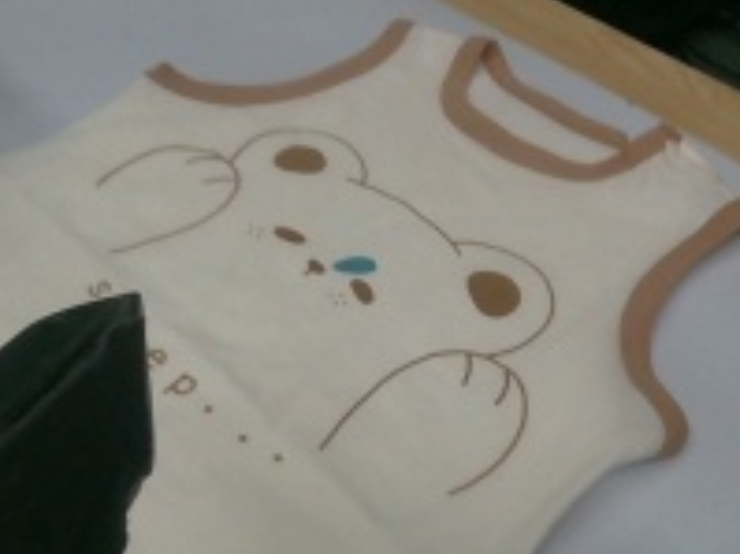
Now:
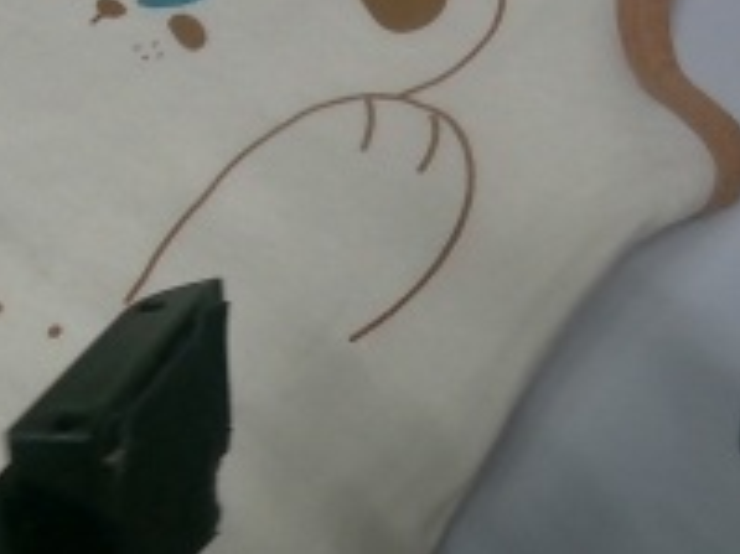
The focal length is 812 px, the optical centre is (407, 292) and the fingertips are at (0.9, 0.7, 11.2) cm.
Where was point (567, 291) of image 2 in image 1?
[573, 489]
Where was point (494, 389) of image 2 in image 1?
[528, 535]
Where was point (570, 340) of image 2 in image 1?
[572, 516]
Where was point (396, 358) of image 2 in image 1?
[473, 508]
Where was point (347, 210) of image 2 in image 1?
[452, 419]
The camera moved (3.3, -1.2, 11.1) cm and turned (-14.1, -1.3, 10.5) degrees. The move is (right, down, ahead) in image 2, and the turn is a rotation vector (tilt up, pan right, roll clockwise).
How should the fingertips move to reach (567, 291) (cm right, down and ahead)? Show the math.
Same point in image 1: (573, 489)
Lens distortion: small
With the camera's turn undone = (573, 489) rotated by (14.1, 1.3, -10.5) degrees = (603, 253)
Parallax in y = 253 - 291 = -38 px
Pixels from centre = 253 - 292 = -39 px
Depth = (focal length * move down - pixels from centre * move ahead) / parallax = (812 * (-1.2) - (-39) * 11.1) / (-38) = (-974.4 - (-432.9)) / (-38) = -541.5 / (-38) = 14.2 cm
Right of the camera = (x - centre x) * depth / focal length = (567 - 407) * 14.2 / 812 = 2.8 cm
Down from the camera = (y - centre y) * depth / focal length = (291 - 292) * 14.2 / 812 = 0.0 cm
Offset = (right, down, depth) - fingertips = (2.8, 0.0, 14.2) - (0.9, 0.7, 11.2) = (1.9, -0.7, 3.0) cm
Between the fingers? no
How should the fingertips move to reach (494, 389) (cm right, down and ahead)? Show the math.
Same point in image 1: (528, 535)
Lens distortion: small
With the camera's turn undone = (528, 535) rotated by (14.1, 1.3, -10.5) degrees = (565, 303)
Parallax in y = 303 - 389 = -86 px
Pixels from centre = 303 - 292 = 11 px
Depth = (focal length * move down - pixels from centre * move ahead) / parallax = (812 * (-1.2) - 11 * 11.1) / (-86) = (-974.4 - 122.1) / (-86) = -1096.5 / (-86) = 12.8 cm
Right of the camera = (x - centre x) * depth / focal length = (494 - 407) * 12.8 / 812 = 1.4 cm
Down from the camera = (y - centre y) * depth / focal length = (389 - 292) * 12.8 / 812 = 1.5 cm
Offset = (right, down, depth) - fingertips = (1.4, 1.5, 12.8) - (0.9, 0.7, 11.2) = (0.5, 0.8, 1.6) cm
Between the fingers? maybe
